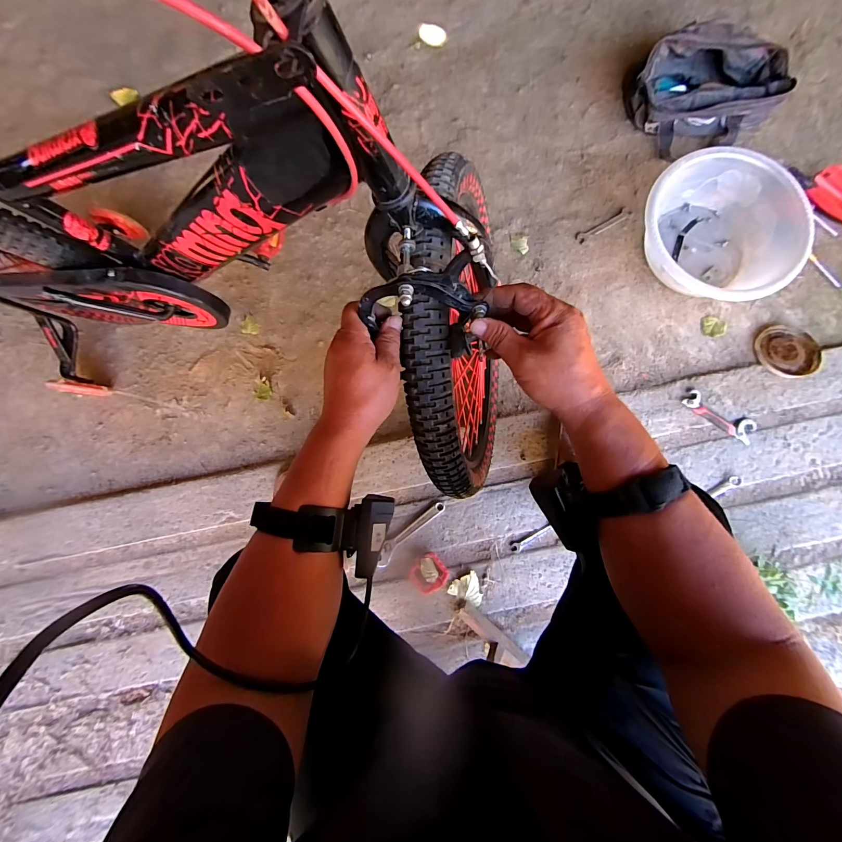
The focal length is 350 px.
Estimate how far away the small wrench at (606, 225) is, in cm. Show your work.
Edge pixels: (576, 240), (628, 210)
True span parallel to the image plane ~ 14.7 cm
Span in the image = sqrt((628 - 576)**2 + (240 - 210)**2) = 60 px
Depth = focal length * true span / span in the image = 350 * 14.7 / 60 = 85.8 cm
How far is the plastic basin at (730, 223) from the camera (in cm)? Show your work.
Edge pixels: (644, 225), (815, 225)
True span parallel to the image plane ~ 38.5 cm
Span in the image = 815 - 644 = 171 px
Depth = focal length * true span / span in the image = 350 * 38.5 / 171 = 78.8 cm
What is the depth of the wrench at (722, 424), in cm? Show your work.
Edge pixels: (682, 396), (752, 433)
True span parallel to the image plane ~ 17.3 cm
Span in the image = sqrt((752 - 682)**2 + (433 - 396)**2) = 79 px
Depth = focal length * true span / span in the image = 350 * 17.3 / 79 = 76.6 cm
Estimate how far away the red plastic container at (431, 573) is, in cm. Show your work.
Edge pixels: (417, 559), (440, 589)
True span parallel to the image plane ~ 8.2 cm
Span in the image = sqrt((440 - 417)**2 + (589 - 559)**2) = 38 px
Depth = focal length * true span / span in the image = 350 * 8.2 / 38 = 75.5 cm
